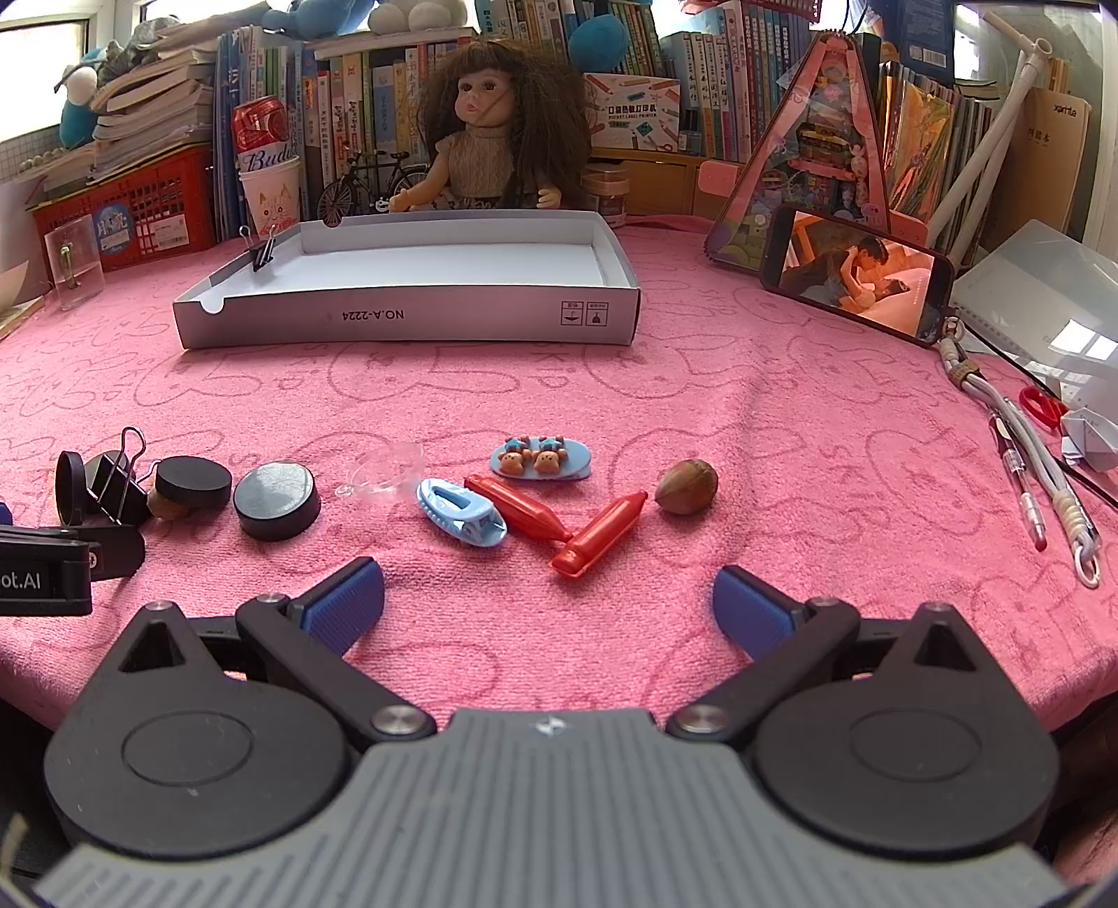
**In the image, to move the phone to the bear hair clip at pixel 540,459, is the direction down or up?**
down

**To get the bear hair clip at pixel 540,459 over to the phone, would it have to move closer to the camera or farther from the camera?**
farther

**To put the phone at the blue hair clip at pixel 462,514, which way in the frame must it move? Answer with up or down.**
down

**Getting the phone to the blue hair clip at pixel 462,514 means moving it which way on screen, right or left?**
left

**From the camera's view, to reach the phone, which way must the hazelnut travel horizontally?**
right

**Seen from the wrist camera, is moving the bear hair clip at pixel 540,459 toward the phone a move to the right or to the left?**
right

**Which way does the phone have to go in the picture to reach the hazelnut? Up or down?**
down

